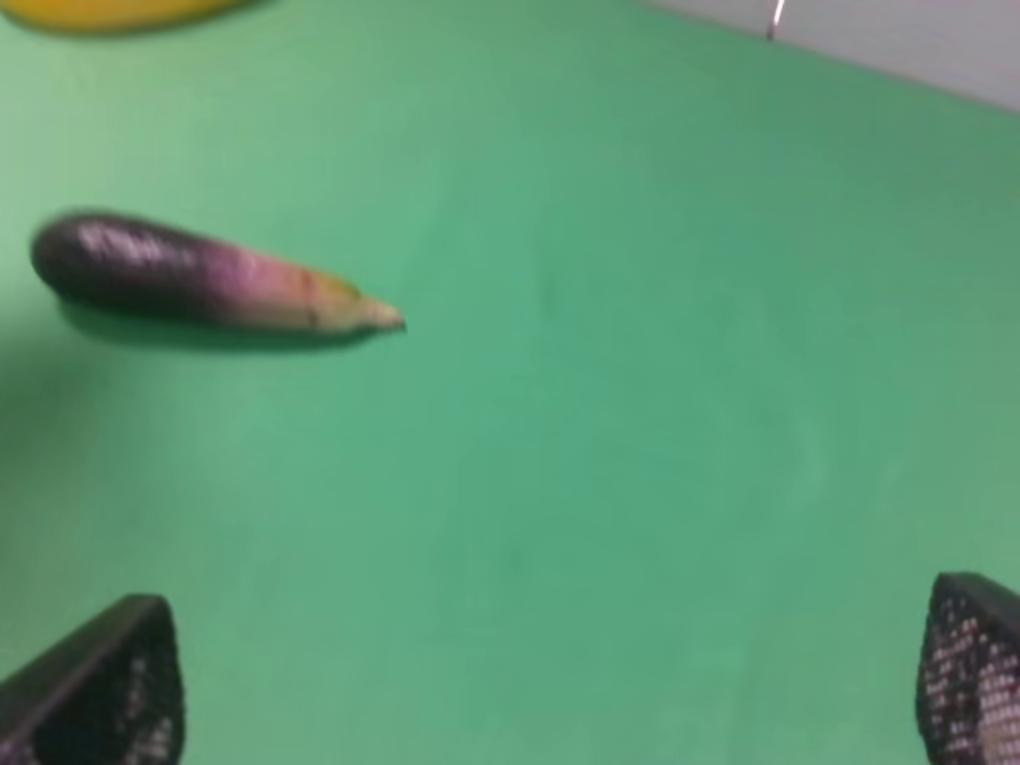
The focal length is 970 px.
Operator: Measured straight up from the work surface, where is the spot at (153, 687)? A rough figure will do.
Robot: Its height is 27cm.
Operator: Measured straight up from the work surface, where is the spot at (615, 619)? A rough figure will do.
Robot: Its height is 0cm.
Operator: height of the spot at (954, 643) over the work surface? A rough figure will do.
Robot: Its height is 27cm.
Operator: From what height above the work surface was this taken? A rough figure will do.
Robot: It's 38cm up.
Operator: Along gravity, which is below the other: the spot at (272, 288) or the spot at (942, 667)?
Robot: It's the spot at (272, 288).
